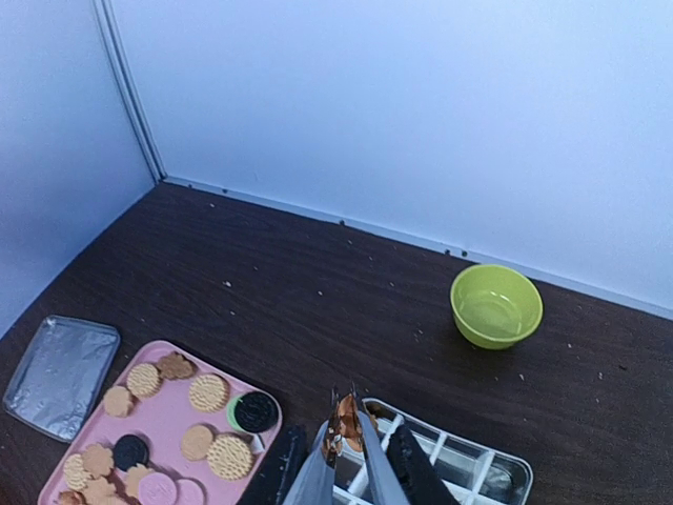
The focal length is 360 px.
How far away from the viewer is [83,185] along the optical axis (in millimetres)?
604

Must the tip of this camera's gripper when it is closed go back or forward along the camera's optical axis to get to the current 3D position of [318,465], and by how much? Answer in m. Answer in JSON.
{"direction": "back", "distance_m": 0.022}

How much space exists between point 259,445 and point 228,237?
1.156 feet

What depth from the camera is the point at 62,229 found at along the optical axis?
0.577 m

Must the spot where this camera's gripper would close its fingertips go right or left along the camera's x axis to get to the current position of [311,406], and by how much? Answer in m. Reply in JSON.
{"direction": "left", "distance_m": 0.034}

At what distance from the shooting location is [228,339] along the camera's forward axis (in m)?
0.433

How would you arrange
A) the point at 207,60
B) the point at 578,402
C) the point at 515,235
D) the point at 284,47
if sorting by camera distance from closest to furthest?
the point at 578,402 < the point at 284,47 < the point at 515,235 < the point at 207,60

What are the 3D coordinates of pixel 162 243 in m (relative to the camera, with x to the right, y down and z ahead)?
(-0.317, -0.011, 0.579)

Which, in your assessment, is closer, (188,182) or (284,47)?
(284,47)

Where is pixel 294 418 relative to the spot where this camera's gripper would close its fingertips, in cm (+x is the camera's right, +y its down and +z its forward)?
(-5.2, 12.7, 26.2)

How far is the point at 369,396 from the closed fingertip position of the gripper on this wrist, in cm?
29.8

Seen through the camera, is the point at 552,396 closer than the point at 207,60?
Yes

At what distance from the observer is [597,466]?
267mm

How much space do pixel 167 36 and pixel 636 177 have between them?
750 mm

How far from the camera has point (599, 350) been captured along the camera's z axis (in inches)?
14.53

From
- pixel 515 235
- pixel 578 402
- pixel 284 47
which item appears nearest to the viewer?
pixel 578 402

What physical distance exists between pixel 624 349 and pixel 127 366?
2.193 ft

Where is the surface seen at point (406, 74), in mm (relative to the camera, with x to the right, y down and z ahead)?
(79, -215, 396)

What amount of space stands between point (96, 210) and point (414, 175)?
0.657 metres

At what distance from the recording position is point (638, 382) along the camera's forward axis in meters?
0.325

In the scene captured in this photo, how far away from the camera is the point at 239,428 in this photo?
0.338 m

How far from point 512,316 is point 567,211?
0.521 ft

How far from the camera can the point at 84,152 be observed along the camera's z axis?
58.3 centimetres

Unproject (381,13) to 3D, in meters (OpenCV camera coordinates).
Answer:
(0.047, -0.278, 0.355)

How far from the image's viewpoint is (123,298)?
0.492m

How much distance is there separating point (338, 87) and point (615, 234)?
0.432 metres

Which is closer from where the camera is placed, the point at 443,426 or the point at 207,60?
the point at 443,426
